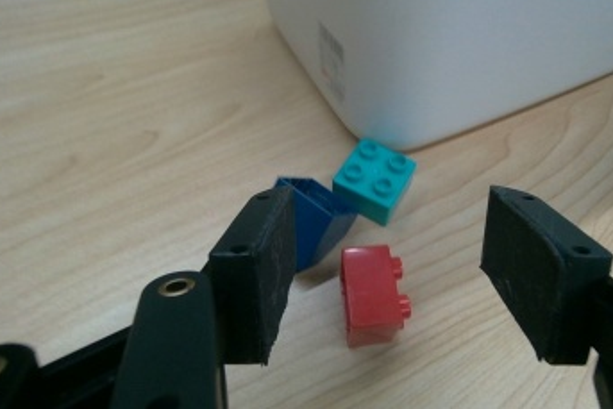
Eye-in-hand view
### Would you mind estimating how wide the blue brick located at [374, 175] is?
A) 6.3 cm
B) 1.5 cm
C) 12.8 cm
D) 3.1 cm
D

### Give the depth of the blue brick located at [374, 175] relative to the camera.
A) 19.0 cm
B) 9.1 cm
A

